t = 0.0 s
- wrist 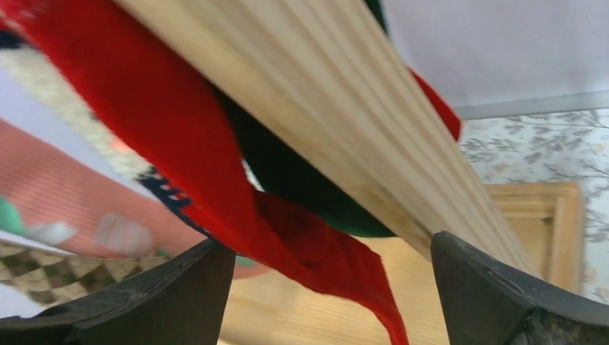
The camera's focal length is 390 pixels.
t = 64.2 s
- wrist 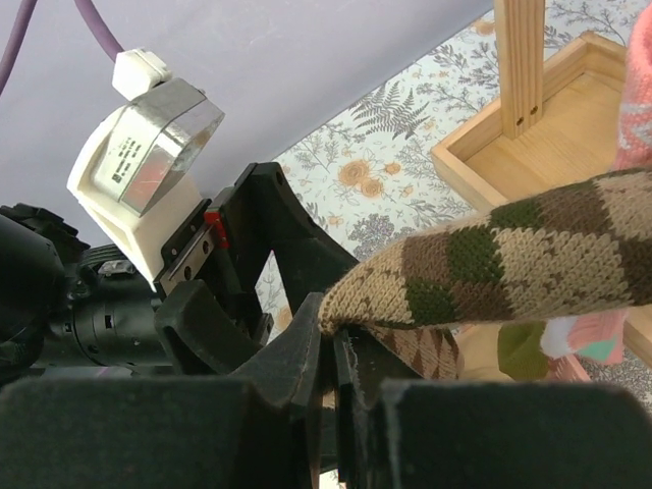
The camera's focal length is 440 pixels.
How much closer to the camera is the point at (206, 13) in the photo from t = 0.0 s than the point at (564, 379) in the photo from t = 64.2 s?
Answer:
0.268 metres
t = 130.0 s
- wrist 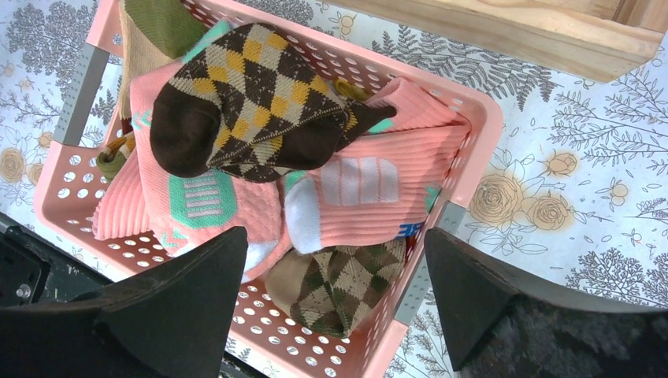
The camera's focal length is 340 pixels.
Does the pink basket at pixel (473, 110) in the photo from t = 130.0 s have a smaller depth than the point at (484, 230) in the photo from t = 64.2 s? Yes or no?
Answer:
no
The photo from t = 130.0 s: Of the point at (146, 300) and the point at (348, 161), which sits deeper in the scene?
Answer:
the point at (348, 161)
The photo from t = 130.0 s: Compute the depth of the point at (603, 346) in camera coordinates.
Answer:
about 0.051 metres
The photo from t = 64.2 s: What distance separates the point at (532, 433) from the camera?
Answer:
about 0.031 metres
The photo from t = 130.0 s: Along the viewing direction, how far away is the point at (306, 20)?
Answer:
about 0.303 metres
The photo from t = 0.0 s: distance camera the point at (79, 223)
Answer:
about 0.353 metres
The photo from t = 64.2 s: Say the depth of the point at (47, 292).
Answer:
about 0.193 metres
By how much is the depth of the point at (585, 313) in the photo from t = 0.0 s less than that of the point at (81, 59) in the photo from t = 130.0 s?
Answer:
0.190 metres
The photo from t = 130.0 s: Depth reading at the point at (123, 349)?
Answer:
about 0.064 metres
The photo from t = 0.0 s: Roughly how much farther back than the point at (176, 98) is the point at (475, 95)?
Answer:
about 0.404 metres
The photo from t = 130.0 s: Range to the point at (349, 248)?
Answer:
about 0.244 metres
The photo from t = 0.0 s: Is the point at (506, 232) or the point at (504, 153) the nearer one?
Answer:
the point at (506, 232)
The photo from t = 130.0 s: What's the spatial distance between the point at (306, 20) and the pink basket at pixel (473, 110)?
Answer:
about 0.179 metres
